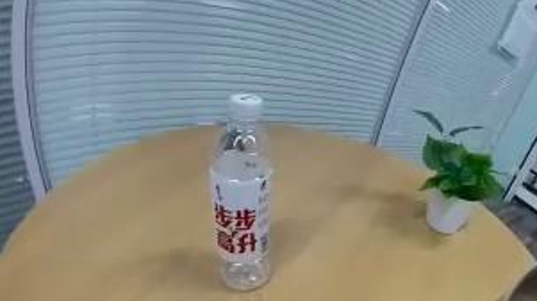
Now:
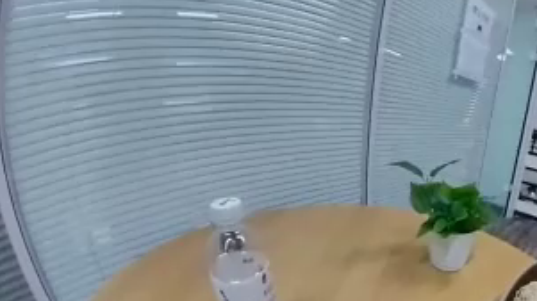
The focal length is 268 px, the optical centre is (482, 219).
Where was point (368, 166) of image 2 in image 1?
[387, 108]
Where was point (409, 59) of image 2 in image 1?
[458, 16]
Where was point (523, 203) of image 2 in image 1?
[524, 191]
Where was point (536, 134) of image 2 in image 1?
out of view
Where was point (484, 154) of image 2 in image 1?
[502, 131]
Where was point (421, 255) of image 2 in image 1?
[418, 210]
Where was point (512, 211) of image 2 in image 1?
[512, 195]
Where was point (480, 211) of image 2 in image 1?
[488, 182]
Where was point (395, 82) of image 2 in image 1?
[438, 34]
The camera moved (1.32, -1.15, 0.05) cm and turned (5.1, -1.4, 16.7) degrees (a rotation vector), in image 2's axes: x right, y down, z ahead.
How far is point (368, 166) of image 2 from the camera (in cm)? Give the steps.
In image 1: (387, 108)
Lens distortion: too large to triangulate
Estimated depth: about 103.3 cm
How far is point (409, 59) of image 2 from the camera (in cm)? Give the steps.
In image 1: (458, 16)
Lens distortion: too large to triangulate
Estimated depth: about 103.8 cm
